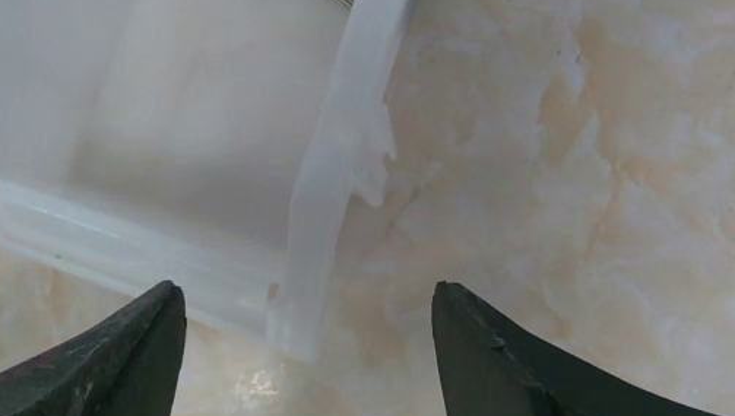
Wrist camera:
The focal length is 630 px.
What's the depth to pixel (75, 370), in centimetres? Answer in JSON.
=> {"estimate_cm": 8.9}
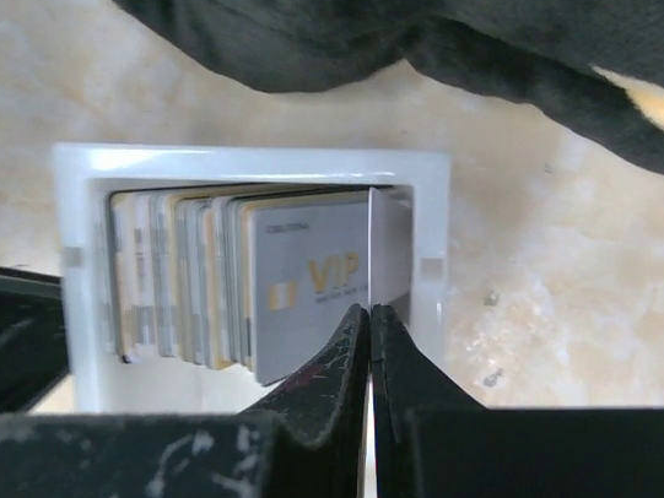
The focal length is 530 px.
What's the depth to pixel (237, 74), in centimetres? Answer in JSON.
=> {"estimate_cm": 21.0}
